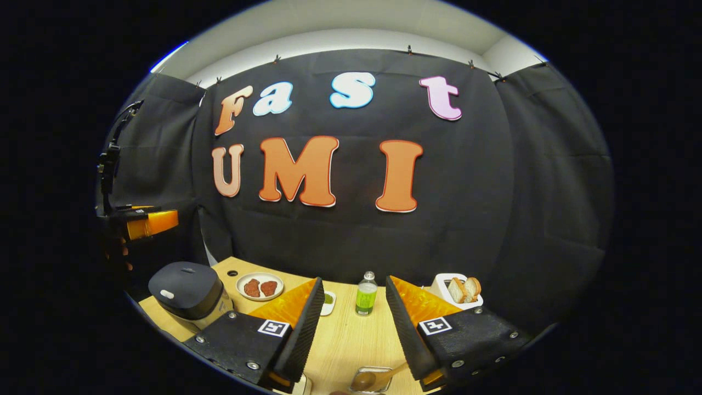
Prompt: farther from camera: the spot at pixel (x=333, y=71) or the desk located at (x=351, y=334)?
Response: Probably the spot at pixel (x=333, y=71).

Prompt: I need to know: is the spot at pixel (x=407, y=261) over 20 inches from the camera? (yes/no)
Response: yes

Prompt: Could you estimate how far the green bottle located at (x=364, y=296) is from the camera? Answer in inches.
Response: Close to 17.6 inches.

